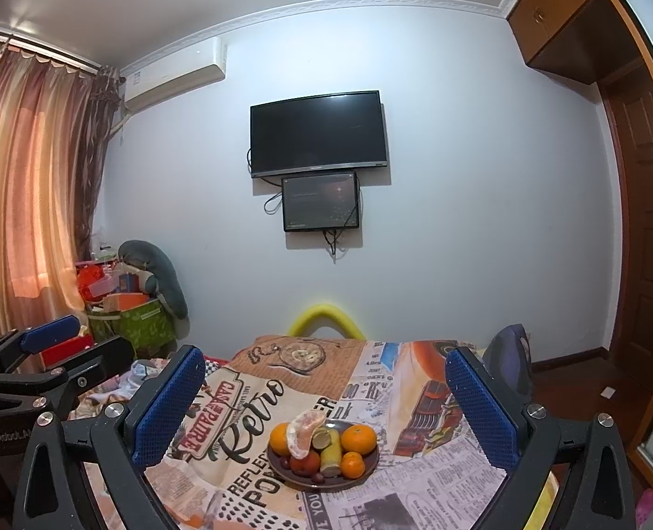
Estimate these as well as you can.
more distant: point <84, 188> or the plate near <294, 481>	point <84, 188>
estimated depth of point <525, 325>	1.4 m
estimated depth of point <242, 270>	1.6 m
point <498, 162> camera depth	1.3 m
point <394, 264> depth (from camera)	1.5 m
